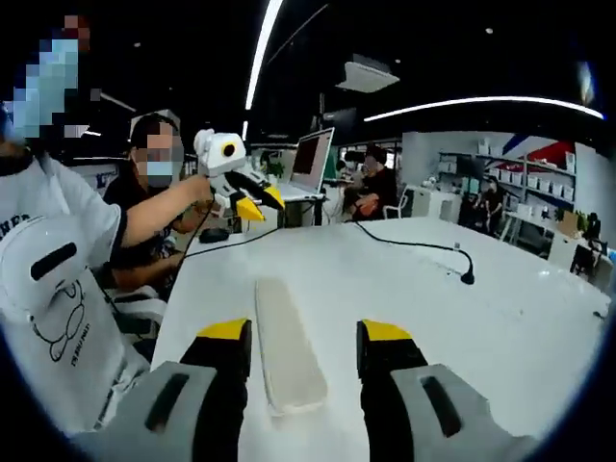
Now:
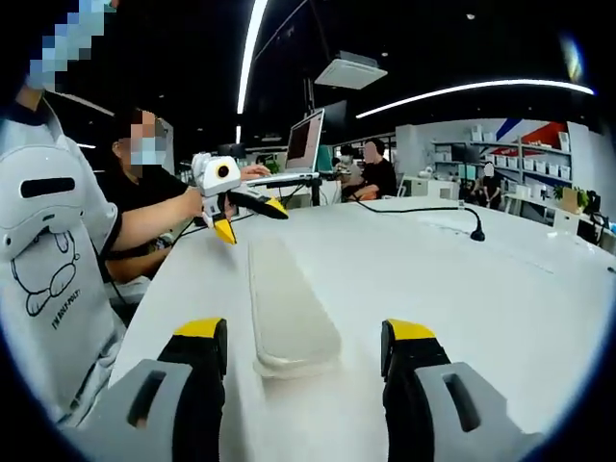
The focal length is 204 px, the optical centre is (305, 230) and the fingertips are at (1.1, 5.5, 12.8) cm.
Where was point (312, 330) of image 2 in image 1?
[304, 373]
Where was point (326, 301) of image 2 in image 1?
[317, 344]
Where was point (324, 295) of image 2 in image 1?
[316, 336]
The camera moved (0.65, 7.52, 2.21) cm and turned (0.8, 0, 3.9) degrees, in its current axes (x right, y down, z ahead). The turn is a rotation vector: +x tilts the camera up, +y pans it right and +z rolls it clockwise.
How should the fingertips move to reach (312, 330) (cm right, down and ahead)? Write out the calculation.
Same point in image 1: (304, 373)
Lens distortion: too large to triangulate
Depth ≈ 13.8 cm
Right of the camera ≈ 0.5 cm
Down from the camera ≈ 7.4 cm
From the fingertips = (right, down, depth) − fingertips = (0.5, 7.4, 13.8) − (1.1, 5.5, 12.8) = (-0.6, 1.9, 1.0) cm
Between the fingers? no
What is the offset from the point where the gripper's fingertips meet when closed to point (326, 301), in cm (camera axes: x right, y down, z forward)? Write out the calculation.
Same point in image 1: (317, 344)
Lens distortion: too large to triangulate
Depth ≈ 20.5 cm
Right of the camera ≈ 2.2 cm
Down from the camera ≈ 7.6 cm
From the fingertips = (right, down, depth) − fingertips = (2.2, 7.6, 20.5) − (1.1, 5.5, 12.8) = (1.1, 2.1, 7.7) cm
Between the fingers? no
